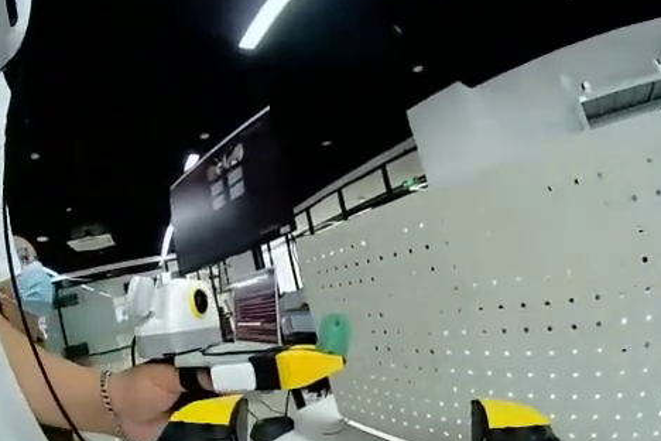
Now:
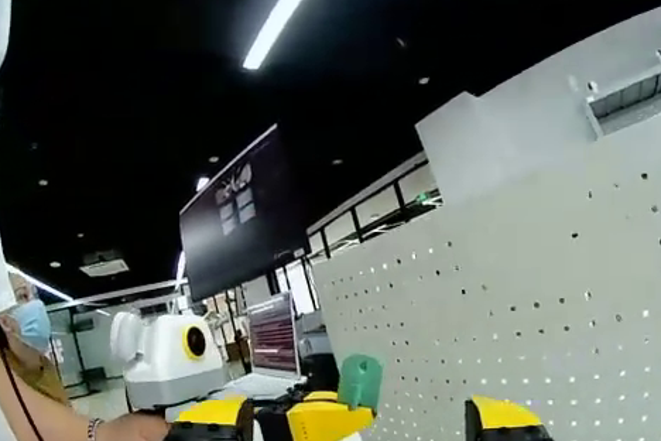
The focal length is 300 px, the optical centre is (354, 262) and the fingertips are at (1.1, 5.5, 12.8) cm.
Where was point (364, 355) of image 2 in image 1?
[338, 315]
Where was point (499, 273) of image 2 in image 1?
[480, 250]
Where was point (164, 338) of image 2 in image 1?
[175, 296]
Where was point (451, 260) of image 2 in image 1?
[433, 237]
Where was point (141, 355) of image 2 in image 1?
[153, 312]
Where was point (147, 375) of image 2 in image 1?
[159, 328]
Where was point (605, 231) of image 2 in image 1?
[587, 217]
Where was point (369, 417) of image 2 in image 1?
[339, 365]
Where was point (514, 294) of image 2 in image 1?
[495, 271]
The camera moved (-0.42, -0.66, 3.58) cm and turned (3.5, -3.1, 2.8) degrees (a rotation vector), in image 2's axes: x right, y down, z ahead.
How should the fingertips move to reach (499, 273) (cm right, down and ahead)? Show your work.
Same point in image 1: (480, 250)
Lens distortion: too large to triangulate
Depth: about 26.1 cm
Right of the camera: about 13.7 cm
Down from the camera: about 1.1 cm
From the fingertips = (right, down, depth) - fingertips = (13.7, 1.1, 26.1) - (1.1, 5.5, 12.8) = (12.6, -4.4, 13.3) cm
Between the fingers? no
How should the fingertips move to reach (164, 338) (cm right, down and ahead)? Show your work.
Same point in image 1: (175, 296)
Lens distortion: too large to triangulate
Depth: about 17.0 cm
Right of the camera: about -13.0 cm
Down from the camera: about 5.2 cm
From the fingertips = (right, down, depth) - fingertips = (-13.0, 5.2, 17.0) - (1.1, 5.5, 12.8) = (-14.1, -0.3, 4.2) cm
Between the fingers? no
